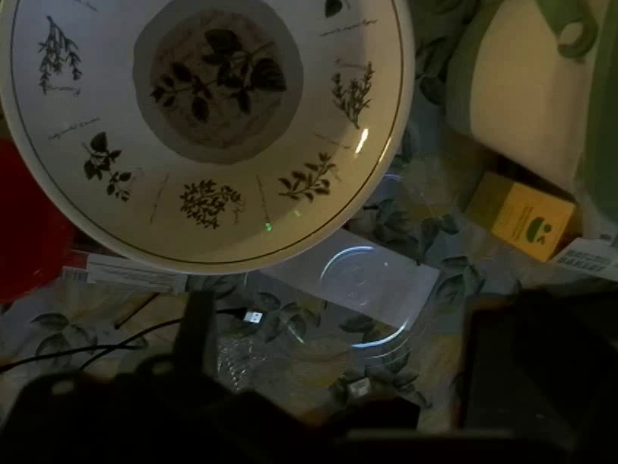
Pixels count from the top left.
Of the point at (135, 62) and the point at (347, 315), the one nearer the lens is the point at (135, 62).
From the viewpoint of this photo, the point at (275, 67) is 50.7 cm away.
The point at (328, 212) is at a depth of 51.9 cm.
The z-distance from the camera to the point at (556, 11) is 39.3 cm.
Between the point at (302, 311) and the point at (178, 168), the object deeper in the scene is the point at (302, 311).
